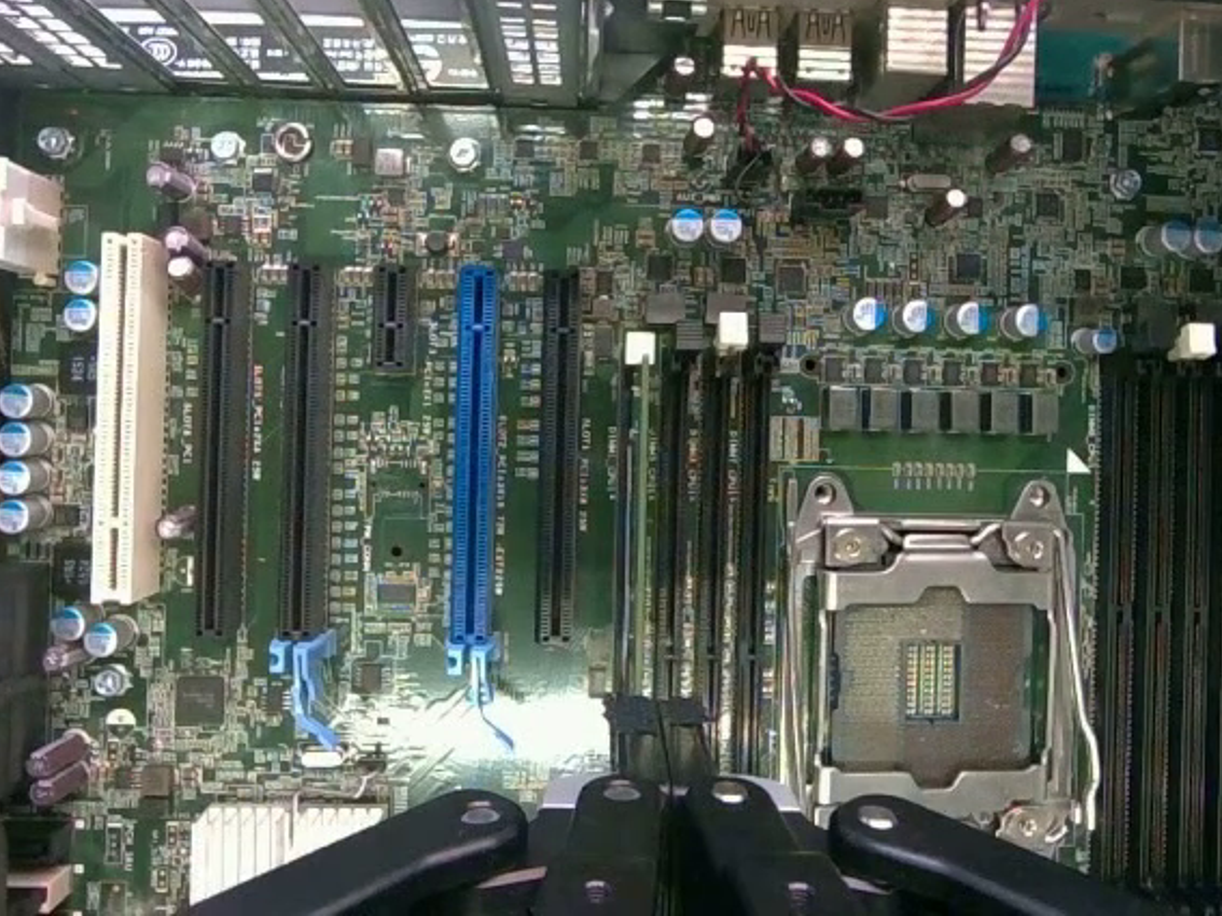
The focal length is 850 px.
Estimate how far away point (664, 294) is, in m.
0.21
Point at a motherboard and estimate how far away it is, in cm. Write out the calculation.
Position in the image: (490, 425)
Opposite edges: (35, 503), (1108, 503)
Apparent size = 1108 - 35 = 1073 px
Physical size ≈ 27.0 cm
Distance = focal length × physical size / apparent size = 850 × 27.0 / 1073 = 21.4 cm
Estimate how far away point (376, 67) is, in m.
0.20
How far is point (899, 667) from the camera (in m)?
0.21
